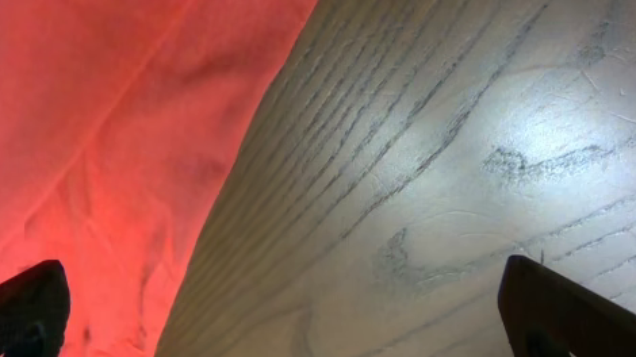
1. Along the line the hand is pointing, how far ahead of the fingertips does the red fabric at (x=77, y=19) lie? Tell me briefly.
I'd say 10.9 cm.
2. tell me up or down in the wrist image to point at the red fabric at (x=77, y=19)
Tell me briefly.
Shift up, then it points at the red fabric at (x=77, y=19).
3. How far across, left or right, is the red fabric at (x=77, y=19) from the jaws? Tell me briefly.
Looks like 8.3 cm to the left.
